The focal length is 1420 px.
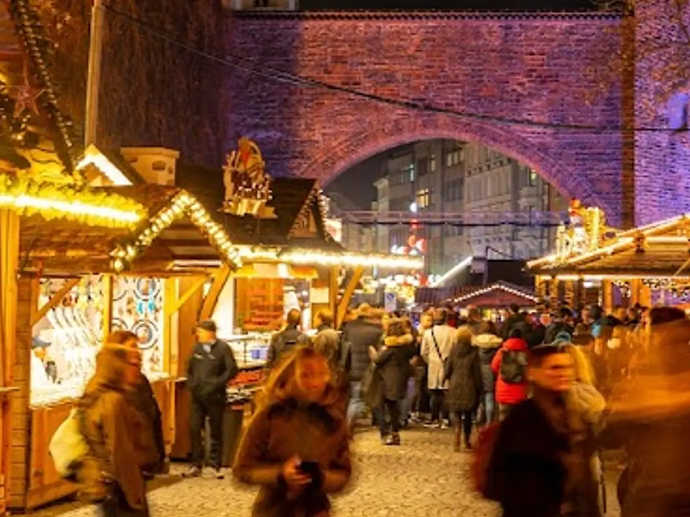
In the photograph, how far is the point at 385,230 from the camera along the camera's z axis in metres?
69.4

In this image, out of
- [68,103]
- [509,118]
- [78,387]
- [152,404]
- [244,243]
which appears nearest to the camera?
[152,404]

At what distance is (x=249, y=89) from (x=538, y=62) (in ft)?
28.5

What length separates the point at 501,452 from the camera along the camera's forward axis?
5731 mm

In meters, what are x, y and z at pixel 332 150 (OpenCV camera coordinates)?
(-0.36, -3.26, 42.61)

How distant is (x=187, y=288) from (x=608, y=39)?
26.8 m

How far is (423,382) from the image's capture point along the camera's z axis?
19.8 m

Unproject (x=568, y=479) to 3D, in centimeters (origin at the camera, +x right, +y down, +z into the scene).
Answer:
(89, 88, 562)

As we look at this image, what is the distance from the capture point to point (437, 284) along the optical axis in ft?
149

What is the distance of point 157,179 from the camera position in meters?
19.3

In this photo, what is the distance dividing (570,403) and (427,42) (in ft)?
120

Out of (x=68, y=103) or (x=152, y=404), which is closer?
(x=152, y=404)

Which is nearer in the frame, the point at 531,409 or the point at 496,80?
the point at 531,409

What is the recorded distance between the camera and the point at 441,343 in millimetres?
17947

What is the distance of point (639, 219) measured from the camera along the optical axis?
37.8 meters

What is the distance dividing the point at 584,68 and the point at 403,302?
43.9 feet

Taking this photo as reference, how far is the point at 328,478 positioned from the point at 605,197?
36.4 meters

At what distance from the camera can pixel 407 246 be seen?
5260cm

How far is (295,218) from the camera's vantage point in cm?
2774

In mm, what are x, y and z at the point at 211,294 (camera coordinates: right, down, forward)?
(-1388, 373, 15150)

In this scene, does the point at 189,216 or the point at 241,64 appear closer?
the point at 189,216

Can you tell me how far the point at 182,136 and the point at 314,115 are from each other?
556 centimetres

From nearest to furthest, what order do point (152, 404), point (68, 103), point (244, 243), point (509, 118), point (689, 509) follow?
point (689, 509)
point (152, 404)
point (244, 243)
point (68, 103)
point (509, 118)
